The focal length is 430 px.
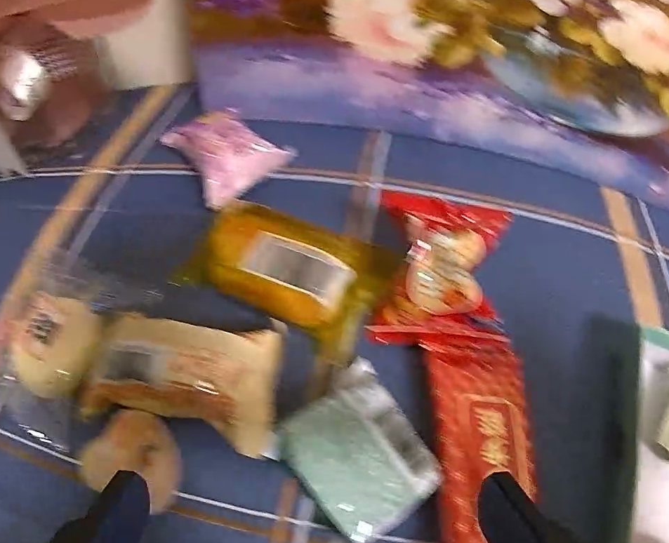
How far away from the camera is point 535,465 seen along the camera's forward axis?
0.185m

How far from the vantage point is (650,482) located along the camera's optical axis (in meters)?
0.172

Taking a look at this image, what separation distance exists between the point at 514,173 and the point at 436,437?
228 mm

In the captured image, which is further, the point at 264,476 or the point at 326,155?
the point at 326,155

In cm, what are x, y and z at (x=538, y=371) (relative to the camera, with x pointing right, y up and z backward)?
(11.5, -5.1, -21.7)

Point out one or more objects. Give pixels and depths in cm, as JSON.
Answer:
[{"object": "yellow packet", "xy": [283, 275], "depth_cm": 20.8}, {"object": "round pastry", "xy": [133, 450], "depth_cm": 16.2}, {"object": "long red packet", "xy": [481, 428], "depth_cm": 18.3}, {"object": "pale green packet", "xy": [357, 472], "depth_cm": 16.0}, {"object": "beige packet", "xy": [187, 381], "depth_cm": 16.9}]

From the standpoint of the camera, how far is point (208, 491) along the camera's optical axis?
0.581ft

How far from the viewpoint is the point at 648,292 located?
255 millimetres

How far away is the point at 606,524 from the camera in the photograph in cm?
16.2

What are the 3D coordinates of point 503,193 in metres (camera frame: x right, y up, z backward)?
(0.127, 0.062, -0.306)

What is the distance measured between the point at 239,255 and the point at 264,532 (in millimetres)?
136

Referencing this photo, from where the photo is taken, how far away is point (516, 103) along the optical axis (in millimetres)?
305

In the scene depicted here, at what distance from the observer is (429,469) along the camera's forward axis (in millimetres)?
163

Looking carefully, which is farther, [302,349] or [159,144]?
[159,144]

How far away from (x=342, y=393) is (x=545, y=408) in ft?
0.377

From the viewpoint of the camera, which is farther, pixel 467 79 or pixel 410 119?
pixel 410 119

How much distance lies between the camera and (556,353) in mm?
224

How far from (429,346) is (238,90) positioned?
0.887ft
